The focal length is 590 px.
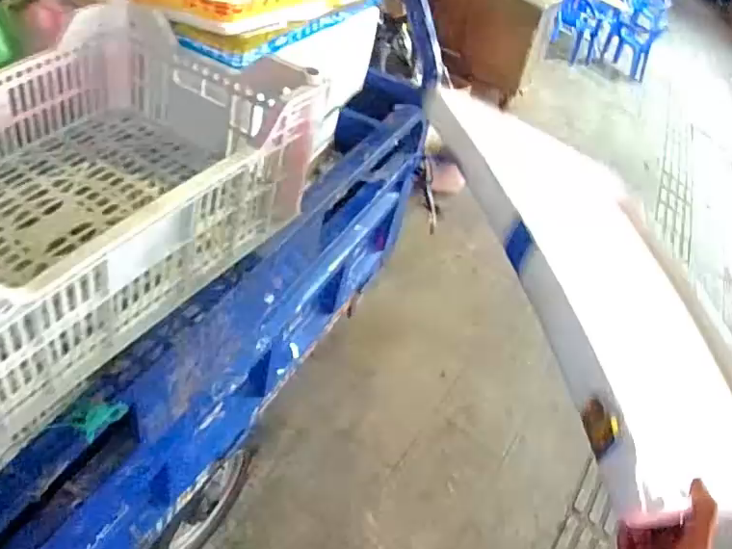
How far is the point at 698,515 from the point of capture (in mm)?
420

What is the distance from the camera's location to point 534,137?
2.946 feet

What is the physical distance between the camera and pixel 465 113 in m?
0.76

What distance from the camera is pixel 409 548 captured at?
1700mm

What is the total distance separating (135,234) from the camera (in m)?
0.50

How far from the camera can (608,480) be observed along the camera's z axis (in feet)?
1.45

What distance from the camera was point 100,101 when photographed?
0.81 metres

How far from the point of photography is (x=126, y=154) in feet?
2.56
